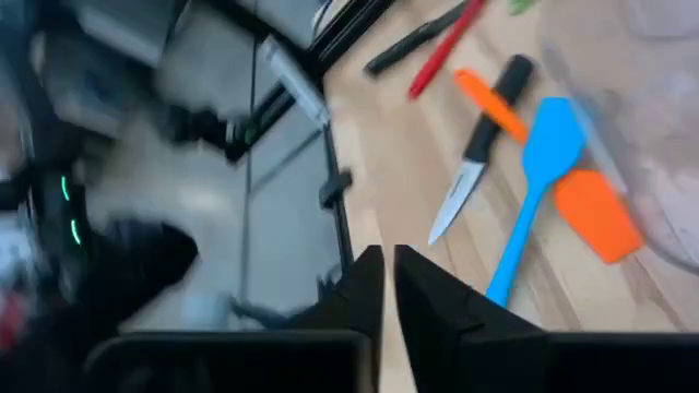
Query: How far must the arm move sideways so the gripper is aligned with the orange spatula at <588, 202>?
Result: 15.3cm right
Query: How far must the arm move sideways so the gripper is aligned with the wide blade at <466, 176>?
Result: 9.3cm right
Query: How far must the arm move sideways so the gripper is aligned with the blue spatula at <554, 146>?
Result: 13.6cm right
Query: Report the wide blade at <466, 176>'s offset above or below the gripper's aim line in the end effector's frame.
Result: 3.9cm down
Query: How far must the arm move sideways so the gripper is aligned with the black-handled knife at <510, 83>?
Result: 12.7cm right
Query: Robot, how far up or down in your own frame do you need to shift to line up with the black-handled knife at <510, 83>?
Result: 4.1cm up
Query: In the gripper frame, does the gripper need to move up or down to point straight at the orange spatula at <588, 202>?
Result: down
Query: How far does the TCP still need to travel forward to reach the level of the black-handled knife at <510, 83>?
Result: 22.5cm
